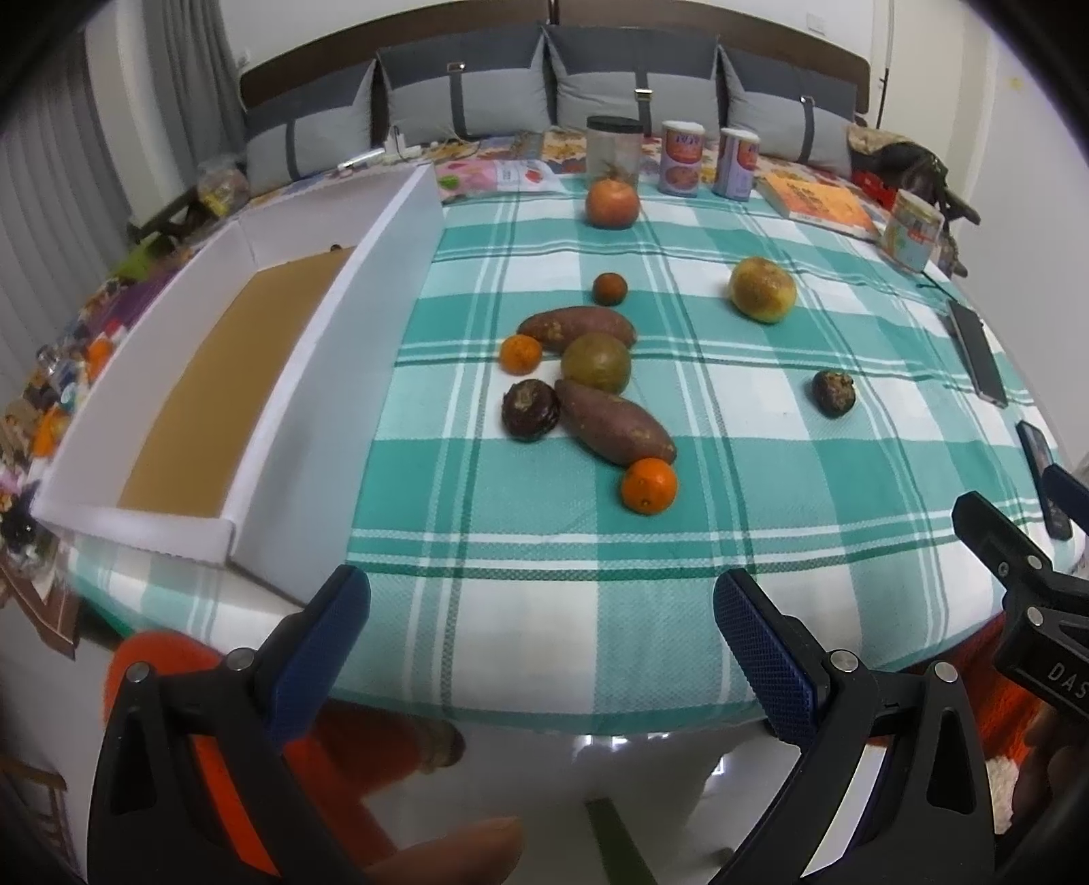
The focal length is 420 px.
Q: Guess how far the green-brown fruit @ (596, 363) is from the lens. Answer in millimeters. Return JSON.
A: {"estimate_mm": 268}
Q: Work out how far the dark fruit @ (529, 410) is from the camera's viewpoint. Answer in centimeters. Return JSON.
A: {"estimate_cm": 27.0}
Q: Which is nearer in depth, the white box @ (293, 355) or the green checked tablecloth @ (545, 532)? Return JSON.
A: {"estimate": "white box"}
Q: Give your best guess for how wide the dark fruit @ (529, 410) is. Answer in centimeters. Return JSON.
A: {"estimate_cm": 4.0}
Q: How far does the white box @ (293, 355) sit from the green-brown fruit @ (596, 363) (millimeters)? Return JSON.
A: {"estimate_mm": 186}
